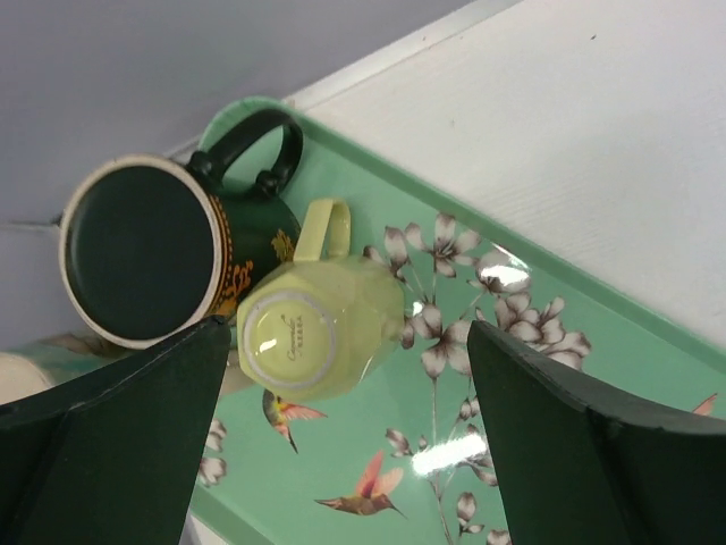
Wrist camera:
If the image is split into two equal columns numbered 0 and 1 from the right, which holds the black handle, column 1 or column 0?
column 1
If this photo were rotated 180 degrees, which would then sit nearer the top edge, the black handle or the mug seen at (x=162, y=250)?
the mug
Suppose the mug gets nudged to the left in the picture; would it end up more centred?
no
